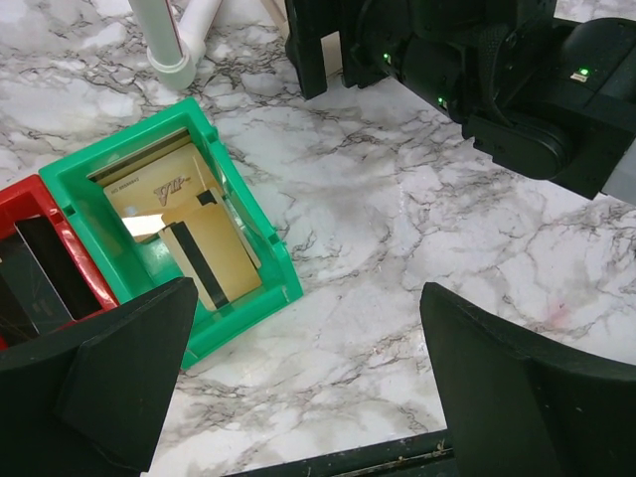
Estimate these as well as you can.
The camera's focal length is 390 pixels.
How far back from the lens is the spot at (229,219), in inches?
The depth is 13.8 in.

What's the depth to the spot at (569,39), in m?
Close to 0.206 m.

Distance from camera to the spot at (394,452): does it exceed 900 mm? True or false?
False.

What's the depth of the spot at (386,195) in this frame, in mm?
Around 399 mm.

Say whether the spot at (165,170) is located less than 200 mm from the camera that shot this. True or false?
False.

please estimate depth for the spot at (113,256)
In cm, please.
The camera is 28.2 cm from the spot at (113,256).

